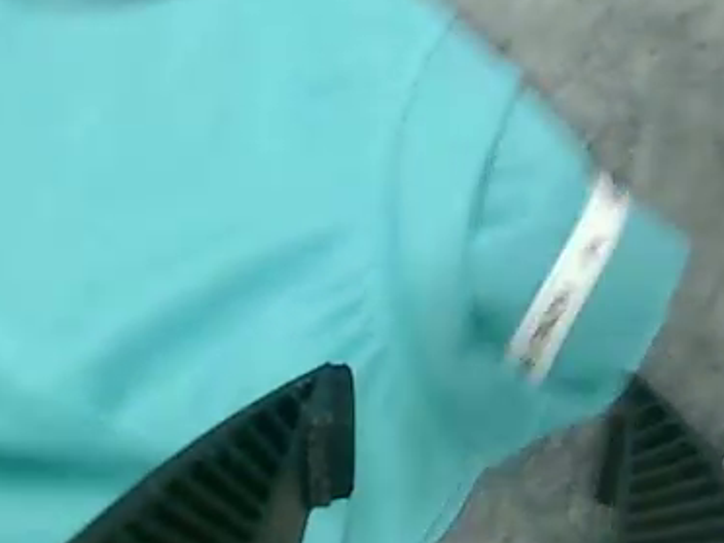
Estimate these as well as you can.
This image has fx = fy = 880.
1. What is the true 3D distance from the spot at (464, 440) to the spot at (174, 129)?
1) 5 cm
2) 9 cm
2
2. What is the true 3D distance from the spot at (181, 41) to the spot at (458, 143)?
1) 6 cm
2) 4 cm
1
3. What is the true 3D distance from the spot at (24, 16) to the spot at (63, 497)?
1) 17 cm
2) 10 cm
2
4. Tell me the distance from the camera to the spot at (181, 41).
1) 10 cm
2) 19 cm
2
5. Tell me how far into the scene the spot at (63, 497) sits, measured from the camera.
1) 10 cm
2) 19 cm
3) 5 cm
2
